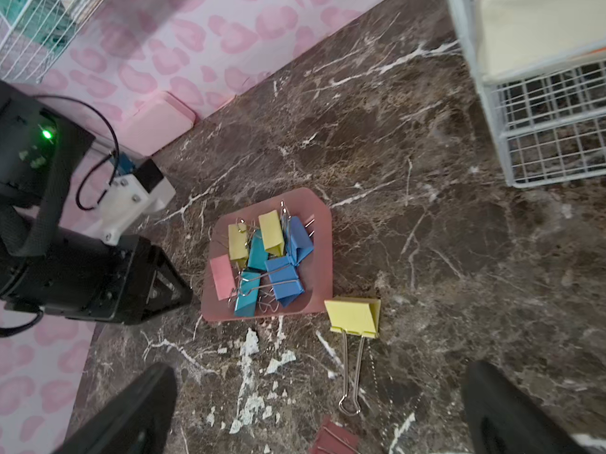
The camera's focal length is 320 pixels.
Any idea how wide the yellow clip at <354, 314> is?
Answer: The true width of the yellow clip at <354, 314> is 52 mm.
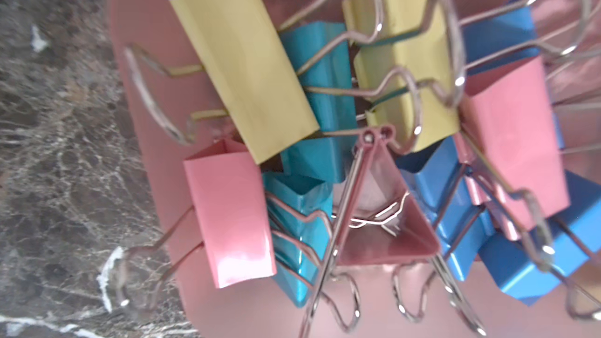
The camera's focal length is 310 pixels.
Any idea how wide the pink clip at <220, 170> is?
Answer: The true width of the pink clip at <220, 170> is 26 mm.
